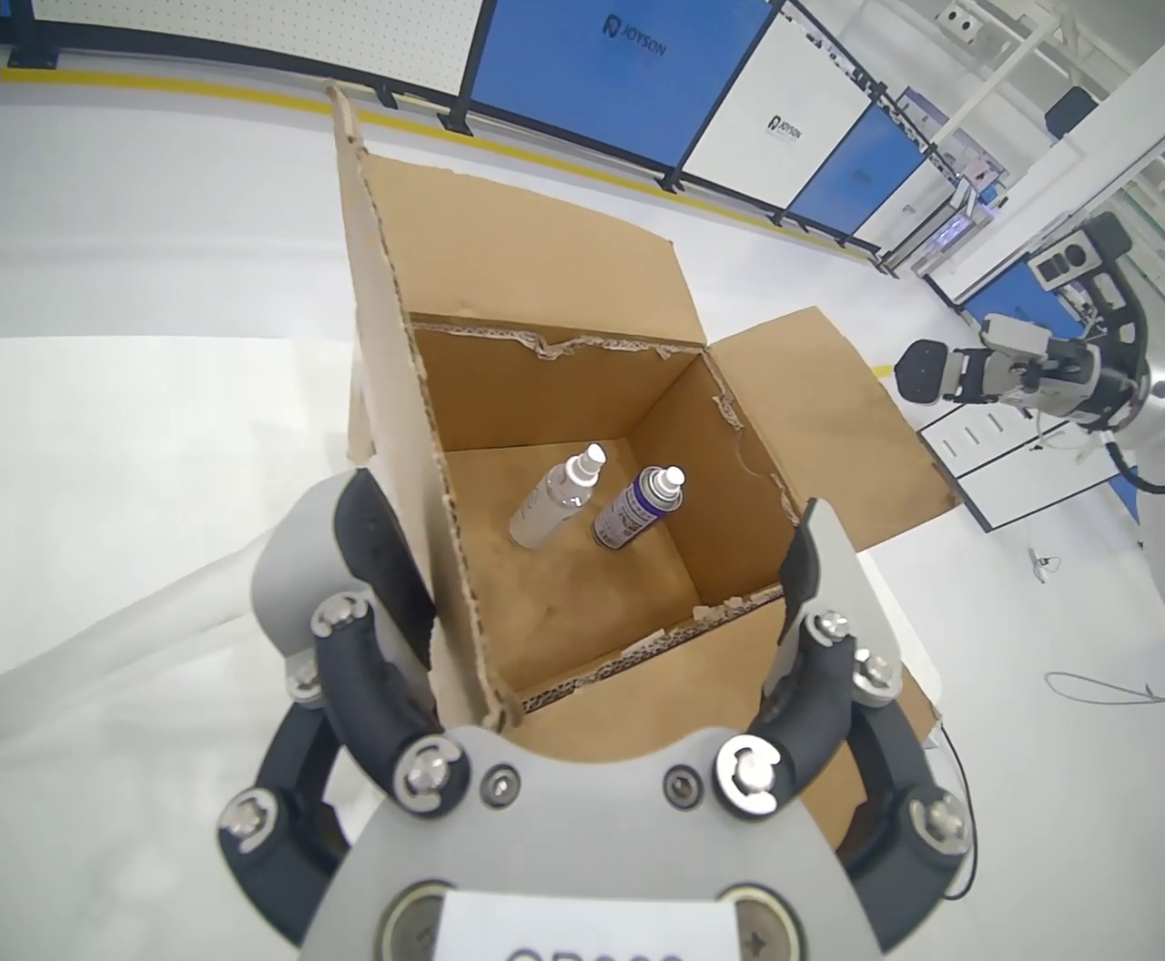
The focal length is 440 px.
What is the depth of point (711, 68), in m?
2.10
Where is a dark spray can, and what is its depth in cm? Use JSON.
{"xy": [636, 507], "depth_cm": 37.6}
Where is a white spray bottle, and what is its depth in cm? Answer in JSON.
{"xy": [557, 496], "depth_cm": 32.2}
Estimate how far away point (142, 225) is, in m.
1.04
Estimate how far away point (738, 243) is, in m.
2.71
